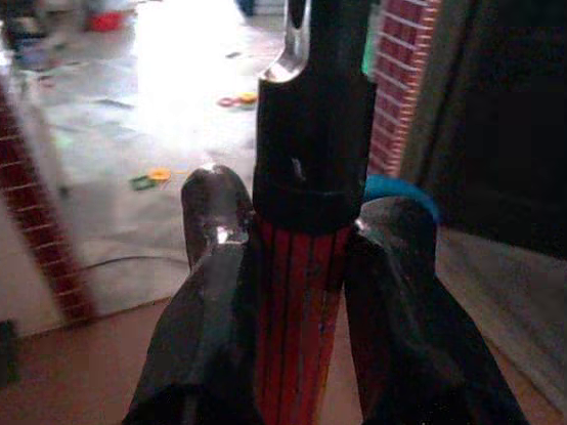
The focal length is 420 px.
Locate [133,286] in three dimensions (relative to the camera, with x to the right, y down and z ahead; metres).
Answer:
(-0.376, 0.185, 1.040)

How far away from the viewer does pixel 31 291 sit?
0.861m

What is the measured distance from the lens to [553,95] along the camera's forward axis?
963 millimetres

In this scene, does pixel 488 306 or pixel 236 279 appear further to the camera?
pixel 488 306

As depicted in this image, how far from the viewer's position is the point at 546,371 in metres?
0.908

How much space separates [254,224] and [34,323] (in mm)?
1015

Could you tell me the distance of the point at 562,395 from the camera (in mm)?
874

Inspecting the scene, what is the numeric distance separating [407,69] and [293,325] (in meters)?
1.026

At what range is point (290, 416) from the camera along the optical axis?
0.111 m

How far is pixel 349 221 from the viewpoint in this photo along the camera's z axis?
0.085 meters

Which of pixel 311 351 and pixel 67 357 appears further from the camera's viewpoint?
pixel 67 357

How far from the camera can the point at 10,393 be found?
0.831 m

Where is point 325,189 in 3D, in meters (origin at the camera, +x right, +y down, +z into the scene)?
(0.008, -0.004, 0.076)

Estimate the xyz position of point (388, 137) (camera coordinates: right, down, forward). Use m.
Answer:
(0.280, -0.200, 1.118)

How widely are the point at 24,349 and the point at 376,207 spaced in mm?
1034

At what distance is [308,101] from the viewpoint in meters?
0.068

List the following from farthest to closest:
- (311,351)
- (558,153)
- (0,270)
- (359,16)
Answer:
(558,153)
(0,270)
(311,351)
(359,16)

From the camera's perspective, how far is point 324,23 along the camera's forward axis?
2.55 inches

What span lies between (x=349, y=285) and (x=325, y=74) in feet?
0.143

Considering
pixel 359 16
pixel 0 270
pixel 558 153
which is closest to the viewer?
pixel 359 16

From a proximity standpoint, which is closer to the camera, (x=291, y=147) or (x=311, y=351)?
(x=291, y=147)

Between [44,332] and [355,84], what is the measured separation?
1.065 m
